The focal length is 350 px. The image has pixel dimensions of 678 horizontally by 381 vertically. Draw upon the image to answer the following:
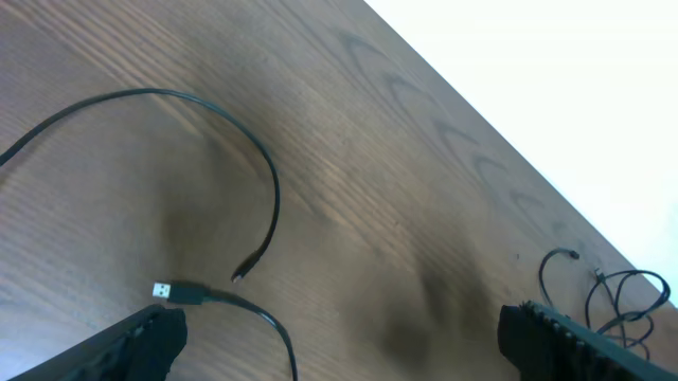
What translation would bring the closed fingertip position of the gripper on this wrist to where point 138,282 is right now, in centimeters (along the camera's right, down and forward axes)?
(-16.7, 3.9, 18.4)

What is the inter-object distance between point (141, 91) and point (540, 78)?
1.805ft

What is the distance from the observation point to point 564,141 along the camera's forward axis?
617 mm

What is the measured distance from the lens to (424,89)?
549 millimetres

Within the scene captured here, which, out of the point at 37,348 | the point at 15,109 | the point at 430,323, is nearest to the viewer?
the point at 37,348

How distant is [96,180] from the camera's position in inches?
11.02

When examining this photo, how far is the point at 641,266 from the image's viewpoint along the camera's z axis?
33.03 inches

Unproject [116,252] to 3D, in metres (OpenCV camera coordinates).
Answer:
(-0.184, 0.048, 0.275)

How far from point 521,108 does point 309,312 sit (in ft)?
1.634

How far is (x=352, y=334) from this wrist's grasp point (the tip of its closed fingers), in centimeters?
30.4

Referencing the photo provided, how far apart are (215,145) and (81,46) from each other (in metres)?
0.138

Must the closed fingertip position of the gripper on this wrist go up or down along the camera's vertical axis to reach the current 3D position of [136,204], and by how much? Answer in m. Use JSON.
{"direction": "up", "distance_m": 0.024}

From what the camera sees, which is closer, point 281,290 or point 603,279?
point 281,290

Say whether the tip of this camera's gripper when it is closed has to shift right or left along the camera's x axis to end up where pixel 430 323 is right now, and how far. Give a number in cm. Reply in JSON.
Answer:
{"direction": "right", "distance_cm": 11.3}

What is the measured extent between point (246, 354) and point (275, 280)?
70 mm

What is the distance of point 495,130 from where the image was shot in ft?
2.095

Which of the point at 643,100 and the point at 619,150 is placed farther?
the point at 619,150

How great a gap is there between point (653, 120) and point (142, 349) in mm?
713

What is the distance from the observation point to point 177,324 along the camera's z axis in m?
0.094

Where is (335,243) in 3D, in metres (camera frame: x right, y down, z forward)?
(-0.009, 0.057, 0.391)

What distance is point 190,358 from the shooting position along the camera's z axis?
286mm

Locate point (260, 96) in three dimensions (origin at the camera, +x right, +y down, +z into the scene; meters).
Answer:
(-0.093, -0.108, 0.384)

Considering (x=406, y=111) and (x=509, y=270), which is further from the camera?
(x=509, y=270)

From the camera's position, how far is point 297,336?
340 mm

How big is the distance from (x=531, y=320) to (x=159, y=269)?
29.1 centimetres

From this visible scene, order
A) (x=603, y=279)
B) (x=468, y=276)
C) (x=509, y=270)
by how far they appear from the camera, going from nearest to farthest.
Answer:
(x=468, y=276), (x=509, y=270), (x=603, y=279)

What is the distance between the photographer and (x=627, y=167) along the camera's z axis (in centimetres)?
61.9
